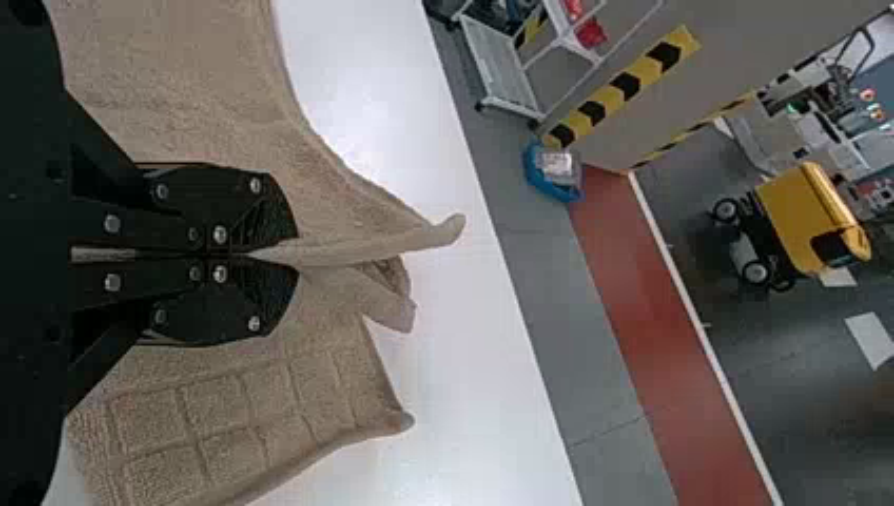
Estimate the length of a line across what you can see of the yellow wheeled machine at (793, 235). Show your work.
Actual size ≈ 72.8 cm
Endpoints: (771, 181), (810, 275)
Size in the image = √((810 - 771)² + (275 - 181)²) = 102 px
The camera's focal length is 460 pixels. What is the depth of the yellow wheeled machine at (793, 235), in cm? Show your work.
Depth = focal length × actual size / size in the image = 460 × 72.8 / 102 = 328.3 cm
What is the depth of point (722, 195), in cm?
406.6
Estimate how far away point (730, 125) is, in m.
5.599
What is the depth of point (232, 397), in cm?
24.7
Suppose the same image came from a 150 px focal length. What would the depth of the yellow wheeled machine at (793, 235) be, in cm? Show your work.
Depth = focal length × actual size / size in the image = 150 × 72.8 / 102 = 107.1 cm
